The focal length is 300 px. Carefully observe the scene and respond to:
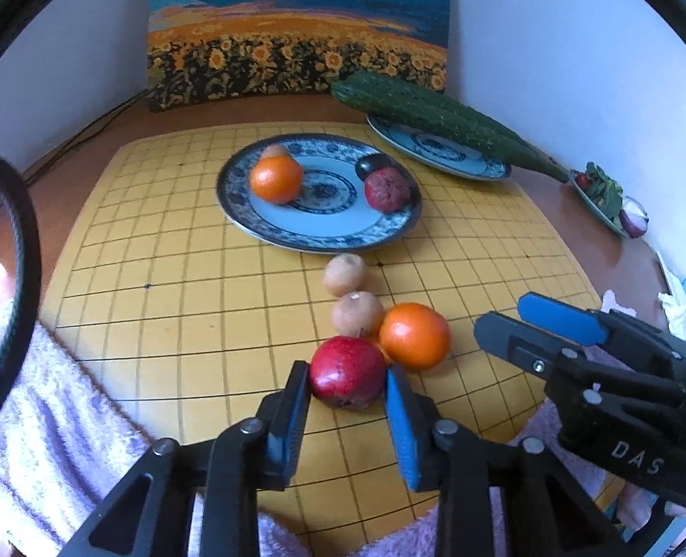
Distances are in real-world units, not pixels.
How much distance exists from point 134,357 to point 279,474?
0.105 m

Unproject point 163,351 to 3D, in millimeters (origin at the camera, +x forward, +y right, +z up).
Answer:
(124, -90, -35)

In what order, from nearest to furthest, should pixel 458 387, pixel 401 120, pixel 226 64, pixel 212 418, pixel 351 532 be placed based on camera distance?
pixel 351 532
pixel 212 418
pixel 458 387
pixel 401 120
pixel 226 64

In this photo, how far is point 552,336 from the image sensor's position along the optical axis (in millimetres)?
96

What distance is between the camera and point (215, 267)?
160mm

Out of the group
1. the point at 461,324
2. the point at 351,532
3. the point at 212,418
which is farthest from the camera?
the point at 461,324

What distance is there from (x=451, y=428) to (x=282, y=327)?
0.316ft

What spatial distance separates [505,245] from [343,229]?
14.1 cm

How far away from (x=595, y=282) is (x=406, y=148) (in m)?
0.243

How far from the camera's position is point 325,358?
10.8cm

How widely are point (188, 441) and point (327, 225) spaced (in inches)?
5.86

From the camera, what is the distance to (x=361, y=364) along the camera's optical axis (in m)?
0.105

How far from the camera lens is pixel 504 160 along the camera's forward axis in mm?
280

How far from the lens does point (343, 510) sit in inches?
3.73

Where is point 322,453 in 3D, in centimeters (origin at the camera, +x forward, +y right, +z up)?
(11.0, -0.9, -7.5)

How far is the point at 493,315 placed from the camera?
0.118 meters

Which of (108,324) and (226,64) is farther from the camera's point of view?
(226,64)

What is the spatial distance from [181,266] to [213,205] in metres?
0.057

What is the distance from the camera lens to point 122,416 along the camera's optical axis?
95 mm

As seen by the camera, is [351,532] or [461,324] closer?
[351,532]

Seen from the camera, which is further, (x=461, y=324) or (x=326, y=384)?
(x=461, y=324)

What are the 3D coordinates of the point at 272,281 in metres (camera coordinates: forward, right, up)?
(0.160, -0.039, -0.002)

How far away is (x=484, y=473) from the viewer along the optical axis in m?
0.054
